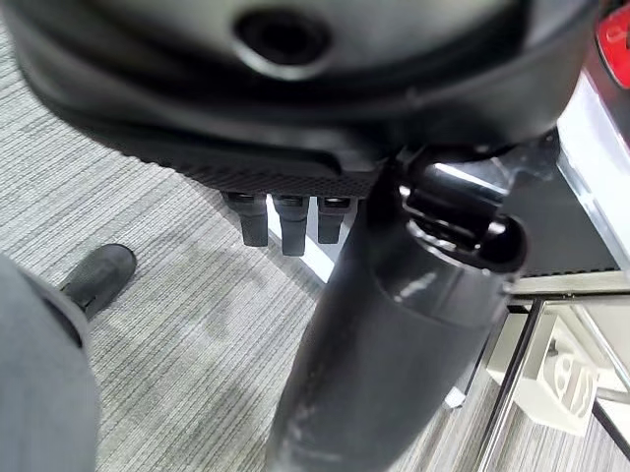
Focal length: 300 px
Prompt: what depth is the spot at x=160, y=395 at
I need it in cm. A rough figure will do. Answer in JSON.
Response: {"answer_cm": 48}

Prompt: What's the distance from my viewpoint to the spot at x=598, y=117? I need it in cm. A rough figure will do. Answer in JSON.
Response: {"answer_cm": 16}

Prompt: Estimate how far the spot at x=514, y=455 lies from the spot at x=160, y=395 in the physical scene. I need it in cm. A rough figure will do. Answer in JSON.
Response: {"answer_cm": 89}

Prompt: The spot at x=123, y=411 and the spot at x=447, y=312: which is further from the camera? Answer in JSON.
Response: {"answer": "spot at x=123, y=411"}

Prompt: distance camera the spot at x=48, y=254
I need it in cm. A rough figure will do. Answer in JSON.
Response: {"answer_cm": 46}

